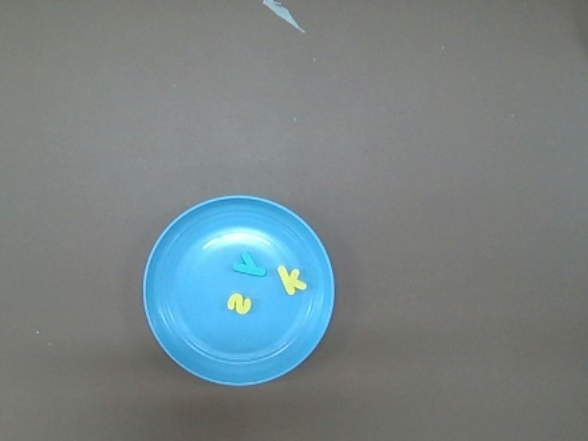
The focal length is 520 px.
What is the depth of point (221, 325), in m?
0.555
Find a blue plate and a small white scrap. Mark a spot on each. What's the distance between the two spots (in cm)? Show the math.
Blue plate: pixel (239, 286), depth ~ 55.2 cm
Small white scrap: pixel (268, 3), depth ~ 53.9 cm
Gap across the image ~ 29.7 cm
Depth gap = 55.2 - 53.9 = 1.3 cm
Total distance = sqrt(gap across the image**2 + depth gap**2) = sqrt(29.7**2 + 1.3**2) = 29.7 cm
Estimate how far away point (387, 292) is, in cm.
56.0
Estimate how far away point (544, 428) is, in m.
0.570
